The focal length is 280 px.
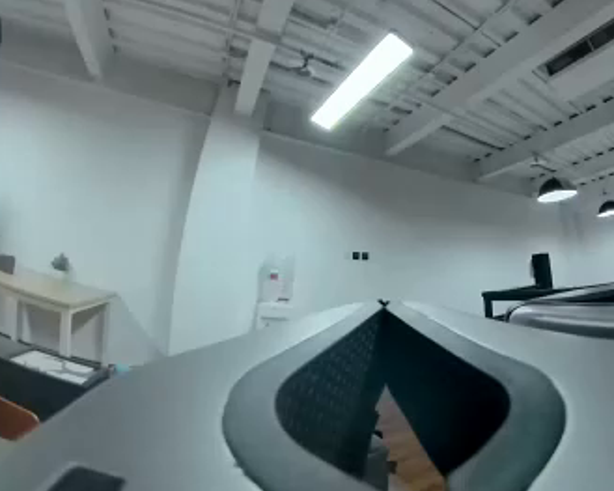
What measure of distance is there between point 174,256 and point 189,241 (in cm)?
32.2

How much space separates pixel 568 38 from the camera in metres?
1.086

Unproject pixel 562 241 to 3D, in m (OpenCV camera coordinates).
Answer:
(6.099, 0.343, 5.215)

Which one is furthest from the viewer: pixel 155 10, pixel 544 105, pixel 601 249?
pixel 601 249

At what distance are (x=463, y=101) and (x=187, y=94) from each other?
9.629ft

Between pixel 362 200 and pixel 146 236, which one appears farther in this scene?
pixel 362 200

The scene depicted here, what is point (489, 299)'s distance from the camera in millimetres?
2281

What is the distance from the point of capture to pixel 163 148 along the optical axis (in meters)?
2.771

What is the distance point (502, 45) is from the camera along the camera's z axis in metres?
1.599

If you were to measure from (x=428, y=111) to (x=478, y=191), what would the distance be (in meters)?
2.301

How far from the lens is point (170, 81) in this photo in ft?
8.924

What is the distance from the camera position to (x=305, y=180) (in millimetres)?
3238

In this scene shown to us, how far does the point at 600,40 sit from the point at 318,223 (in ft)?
11.166

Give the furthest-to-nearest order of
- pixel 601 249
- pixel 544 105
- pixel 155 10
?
pixel 601 249, pixel 544 105, pixel 155 10

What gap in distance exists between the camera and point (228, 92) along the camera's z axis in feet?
9.175

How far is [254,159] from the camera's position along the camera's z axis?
113.08 inches

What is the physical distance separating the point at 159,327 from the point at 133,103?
87.03 inches

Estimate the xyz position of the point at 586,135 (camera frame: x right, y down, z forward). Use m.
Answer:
(3.590, -1.203, 2.291)

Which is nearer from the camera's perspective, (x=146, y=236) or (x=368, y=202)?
(x=146, y=236)

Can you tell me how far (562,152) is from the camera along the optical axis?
342.8 centimetres

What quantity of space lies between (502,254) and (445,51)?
3.930 m

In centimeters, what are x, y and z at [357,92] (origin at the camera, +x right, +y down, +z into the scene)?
(32.6, -109.1, 179.9)
